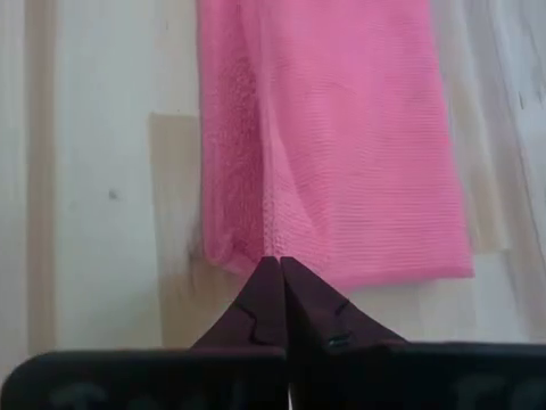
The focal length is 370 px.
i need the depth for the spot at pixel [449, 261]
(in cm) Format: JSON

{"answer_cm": 19}

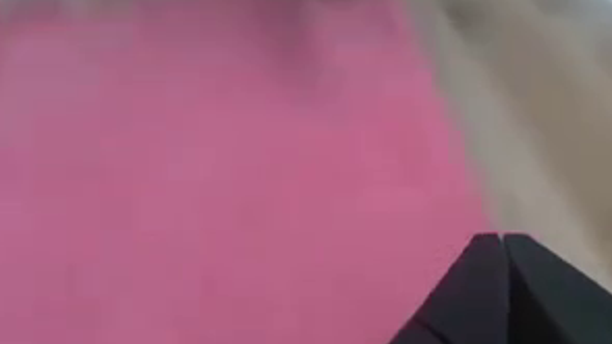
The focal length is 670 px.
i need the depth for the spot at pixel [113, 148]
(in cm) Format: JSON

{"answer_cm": 19}

